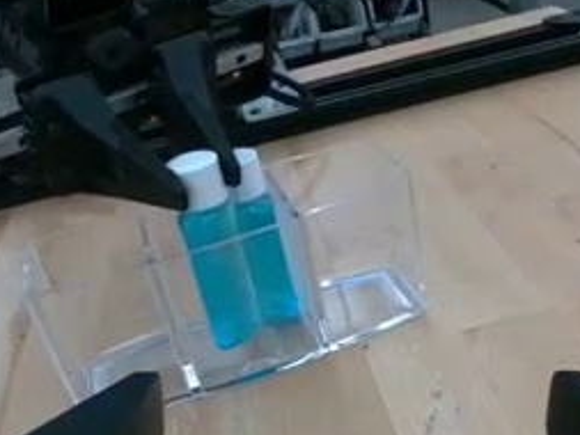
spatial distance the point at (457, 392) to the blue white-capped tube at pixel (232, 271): 0.113 metres
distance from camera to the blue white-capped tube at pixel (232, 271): 0.333 metres
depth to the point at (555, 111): 0.568 metres
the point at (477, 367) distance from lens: 0.336 metres
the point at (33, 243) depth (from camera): 0.549 metres
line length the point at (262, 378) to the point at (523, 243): 0.168 metres
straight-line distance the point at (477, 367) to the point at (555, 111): 0.298 metres
